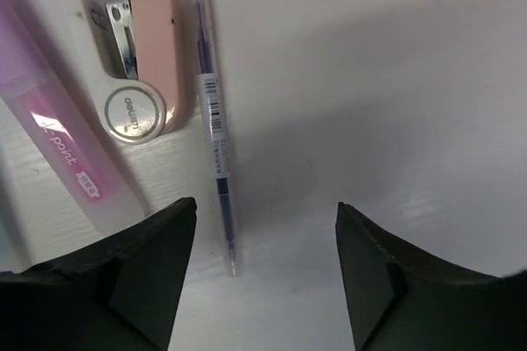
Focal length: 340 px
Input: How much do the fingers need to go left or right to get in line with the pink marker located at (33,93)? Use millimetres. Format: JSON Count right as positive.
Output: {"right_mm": -95}
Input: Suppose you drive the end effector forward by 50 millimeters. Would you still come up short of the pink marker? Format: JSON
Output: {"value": false}
